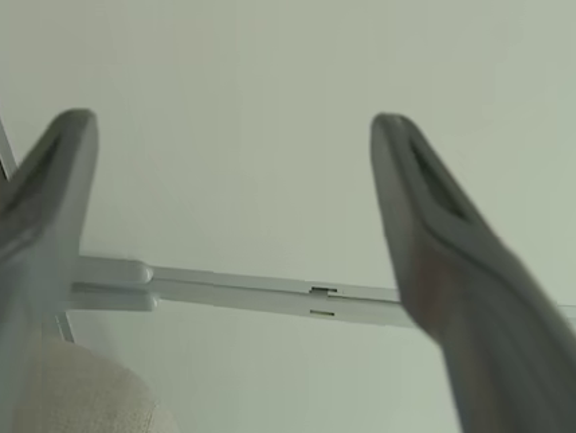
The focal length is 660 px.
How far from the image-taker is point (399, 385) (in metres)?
1.05

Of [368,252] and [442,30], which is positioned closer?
[442,30]

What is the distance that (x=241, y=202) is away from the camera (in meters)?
0.81

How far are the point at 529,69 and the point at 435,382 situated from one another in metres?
0.55

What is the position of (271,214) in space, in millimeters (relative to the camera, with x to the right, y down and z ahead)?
(-19, -4, 823)

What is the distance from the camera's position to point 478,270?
0.265 ft

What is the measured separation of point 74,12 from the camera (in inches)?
25.20

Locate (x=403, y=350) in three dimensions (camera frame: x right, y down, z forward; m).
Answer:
(0.160, 0.182, 0.986)

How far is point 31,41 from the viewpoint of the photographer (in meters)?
0.67

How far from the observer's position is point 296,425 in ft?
3.84

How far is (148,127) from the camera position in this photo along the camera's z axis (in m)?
0.74

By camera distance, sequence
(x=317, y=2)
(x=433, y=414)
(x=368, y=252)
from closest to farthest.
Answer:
(x=317, y=2) < (x=368, y=252) < (x=433, y=414)

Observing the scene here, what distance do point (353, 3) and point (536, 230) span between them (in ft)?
1.18

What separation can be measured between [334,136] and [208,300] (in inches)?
13.85

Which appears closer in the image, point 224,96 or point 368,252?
point 224,96

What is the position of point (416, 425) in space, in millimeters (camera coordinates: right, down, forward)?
(199, 321, 1122)

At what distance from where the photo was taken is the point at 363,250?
0.85 m

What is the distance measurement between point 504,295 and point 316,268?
808 mm

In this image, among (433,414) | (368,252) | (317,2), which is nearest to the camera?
(317,2)

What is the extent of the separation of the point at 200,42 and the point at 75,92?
16.7cm

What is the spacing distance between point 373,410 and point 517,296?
1.07 m

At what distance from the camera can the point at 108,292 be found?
3.142ft
